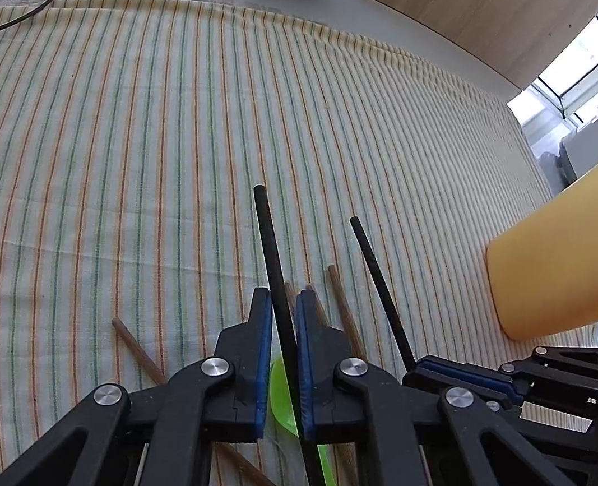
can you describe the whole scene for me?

a black gripper is reaching over a table covered with a striped cloth, with a thin black stick between its fingers. more sticks, some brown and one black, are nearby along with something bright green. there's a yellow-orange object on the right and a bit of a window in the top right corner.

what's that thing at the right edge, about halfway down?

a smooth yellow-orange object, maybe a cup or container

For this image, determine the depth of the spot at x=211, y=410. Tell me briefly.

About 6.9 centimetres from the camera.

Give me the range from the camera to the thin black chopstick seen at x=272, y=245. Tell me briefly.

The thin black chopstick seen at x=272, y=245 sits about 13.9 centimetres away.

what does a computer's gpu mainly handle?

graphics and parallel calculations

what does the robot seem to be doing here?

picking up a thin black stick

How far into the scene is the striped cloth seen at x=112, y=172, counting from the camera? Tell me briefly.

Maybe 14.5 centimetres.

